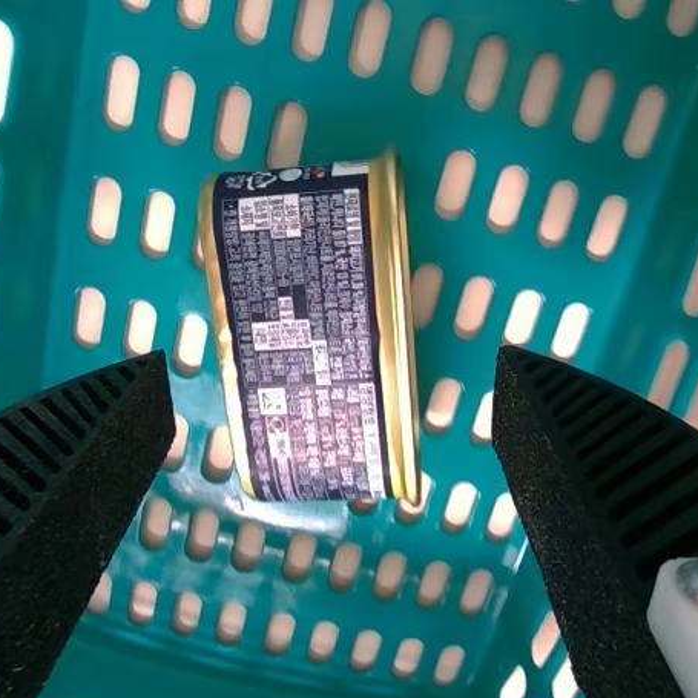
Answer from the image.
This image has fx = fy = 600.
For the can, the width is 5.1 cm.
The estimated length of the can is 8.9 cm.
